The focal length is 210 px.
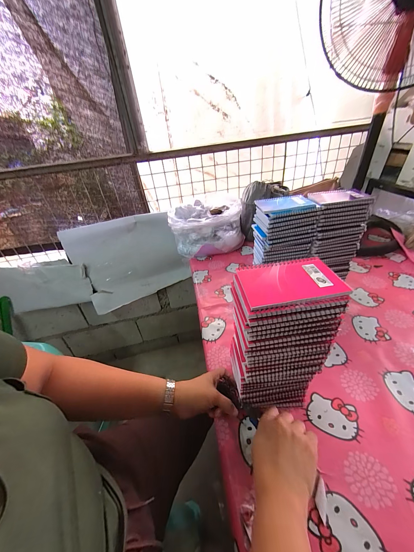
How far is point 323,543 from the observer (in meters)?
0.297

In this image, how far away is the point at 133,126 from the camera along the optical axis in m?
0.728

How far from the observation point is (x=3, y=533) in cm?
15.2

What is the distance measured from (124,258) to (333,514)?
990 millimetres

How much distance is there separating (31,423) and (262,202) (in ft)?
1.958

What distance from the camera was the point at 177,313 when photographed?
127.0cm

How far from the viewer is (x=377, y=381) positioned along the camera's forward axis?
1.477ft

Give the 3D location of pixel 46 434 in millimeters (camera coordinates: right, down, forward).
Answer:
(-161, 158, 215)

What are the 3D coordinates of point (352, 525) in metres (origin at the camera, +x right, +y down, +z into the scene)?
(0.202, 0.344, 0.308)

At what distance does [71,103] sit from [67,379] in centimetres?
101.4

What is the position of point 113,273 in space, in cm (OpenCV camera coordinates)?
(-45.4, -1.5, 101.5)

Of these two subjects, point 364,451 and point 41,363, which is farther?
point 364,451

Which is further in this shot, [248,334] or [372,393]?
[372,393]

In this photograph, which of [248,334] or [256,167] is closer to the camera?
[248,334]

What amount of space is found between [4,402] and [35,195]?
89.5 cm

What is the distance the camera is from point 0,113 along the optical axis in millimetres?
703

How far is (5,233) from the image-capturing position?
86.1cm

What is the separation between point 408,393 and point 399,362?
68 mm

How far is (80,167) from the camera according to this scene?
79.9cm

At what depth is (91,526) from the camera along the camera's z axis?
0.226 m

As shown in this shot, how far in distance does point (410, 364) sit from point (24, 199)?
1310mm

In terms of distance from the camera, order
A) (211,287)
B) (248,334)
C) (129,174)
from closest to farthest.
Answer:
(248,334), (211,287), (129,174)

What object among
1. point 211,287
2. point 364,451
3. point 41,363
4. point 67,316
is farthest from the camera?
point 67,316
